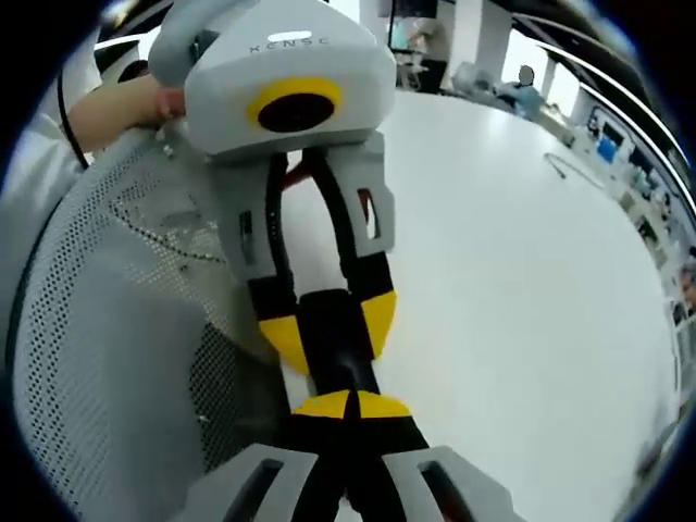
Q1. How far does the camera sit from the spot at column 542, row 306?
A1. Approximately 16.6cm.

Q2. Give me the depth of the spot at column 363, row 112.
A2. Roughly 6.0cm.

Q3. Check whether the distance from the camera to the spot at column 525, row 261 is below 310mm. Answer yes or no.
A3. yes

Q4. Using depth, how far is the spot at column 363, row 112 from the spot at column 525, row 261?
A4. It's about 23.0cm.

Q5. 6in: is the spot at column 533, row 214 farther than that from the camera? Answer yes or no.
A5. yes

